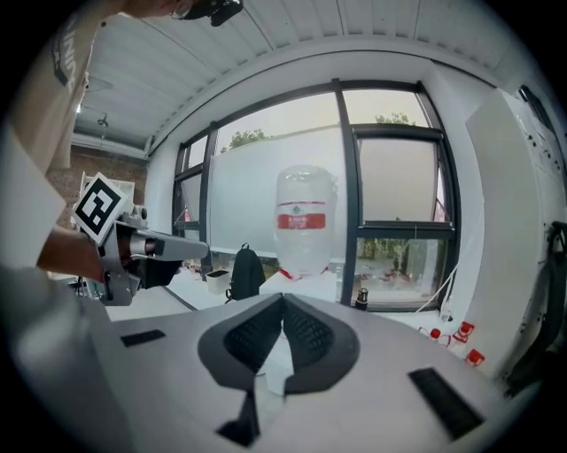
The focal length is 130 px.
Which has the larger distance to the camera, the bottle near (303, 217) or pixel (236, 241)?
Pixel (236, 241).
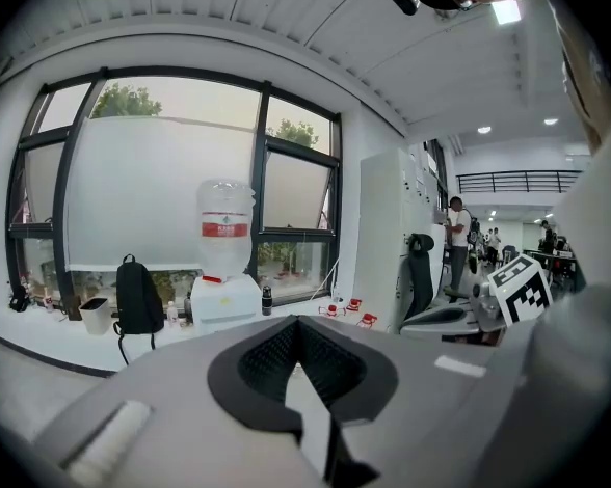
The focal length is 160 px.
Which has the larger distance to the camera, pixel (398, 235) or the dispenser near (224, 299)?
Pixel (398, 235).
